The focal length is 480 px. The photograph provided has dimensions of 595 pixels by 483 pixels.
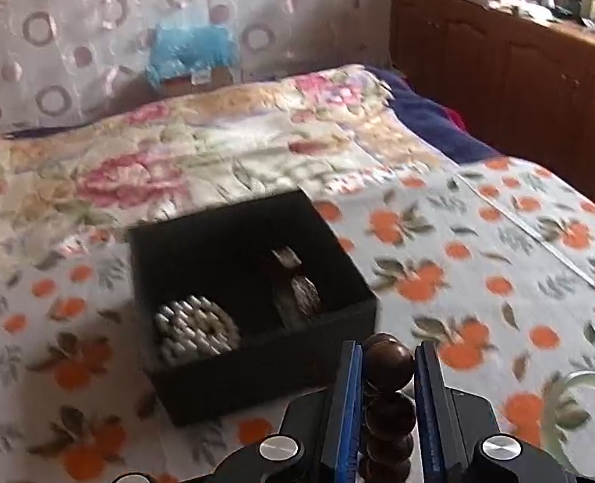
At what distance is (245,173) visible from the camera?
41.50 inches

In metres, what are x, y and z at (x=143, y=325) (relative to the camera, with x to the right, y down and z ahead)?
(-0.087, 0.046, 0.256)

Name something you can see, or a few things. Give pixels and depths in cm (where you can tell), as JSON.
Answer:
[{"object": "black open box", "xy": [254, 304], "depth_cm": 33.4}, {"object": "silver bead bracelet", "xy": [196, 327]}, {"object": "brown wooden bead bracelet", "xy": [388, 413]}]

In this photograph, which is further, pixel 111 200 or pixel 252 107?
pixel 252 107

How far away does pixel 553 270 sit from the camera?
34.4 centimetres

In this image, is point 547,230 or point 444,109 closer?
point 547,230

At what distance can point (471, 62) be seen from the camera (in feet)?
5.64

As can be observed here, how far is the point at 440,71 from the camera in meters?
1.92

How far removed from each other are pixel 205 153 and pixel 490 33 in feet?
3.81

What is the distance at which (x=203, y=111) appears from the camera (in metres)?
1.31

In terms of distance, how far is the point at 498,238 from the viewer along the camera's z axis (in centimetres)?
38.0

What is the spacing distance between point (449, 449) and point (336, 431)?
22 mm

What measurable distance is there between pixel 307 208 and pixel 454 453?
0.27 meters

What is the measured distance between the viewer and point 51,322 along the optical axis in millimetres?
326

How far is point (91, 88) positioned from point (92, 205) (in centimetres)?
113.3

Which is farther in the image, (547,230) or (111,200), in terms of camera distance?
(111,200)

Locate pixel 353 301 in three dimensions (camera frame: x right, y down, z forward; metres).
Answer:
(0.033, 0.035, 0.279)

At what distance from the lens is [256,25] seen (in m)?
1.97
